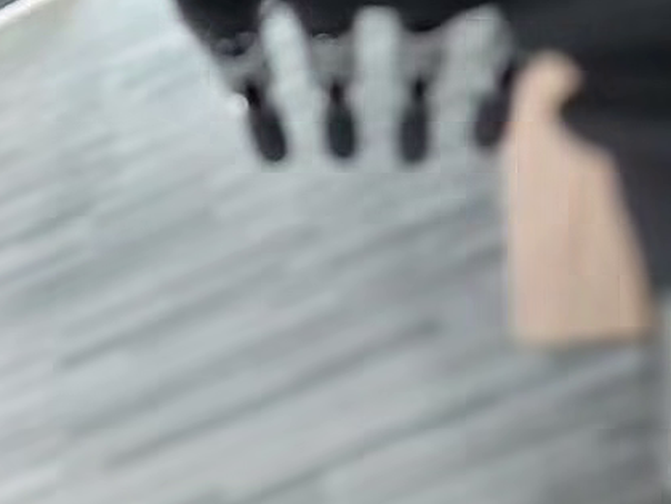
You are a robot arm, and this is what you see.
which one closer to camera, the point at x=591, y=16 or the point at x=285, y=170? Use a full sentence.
Between the point at x=285, y=170 and the point at x=591, y=16, the nearer to the camera turns out to be the point at x=591, y=16.

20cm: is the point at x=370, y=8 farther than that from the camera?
no

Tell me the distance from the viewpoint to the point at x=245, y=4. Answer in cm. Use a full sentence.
The point at x=245, y=4 sits 9.3cm from the camera.

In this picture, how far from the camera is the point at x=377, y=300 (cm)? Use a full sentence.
Seen from the camera, the point at x=377, y=300 lies at a depth of 58.8cm.

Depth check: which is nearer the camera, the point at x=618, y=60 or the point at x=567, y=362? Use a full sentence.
For the point at x=618, y=60 versus the point at x=567, y=362, closer to the camera is the point at x=618, y=60.

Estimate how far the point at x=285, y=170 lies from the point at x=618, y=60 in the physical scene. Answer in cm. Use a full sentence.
The distance of the point at x=618, y=60 from the point at x=285, y=170 is about 73.2cm.

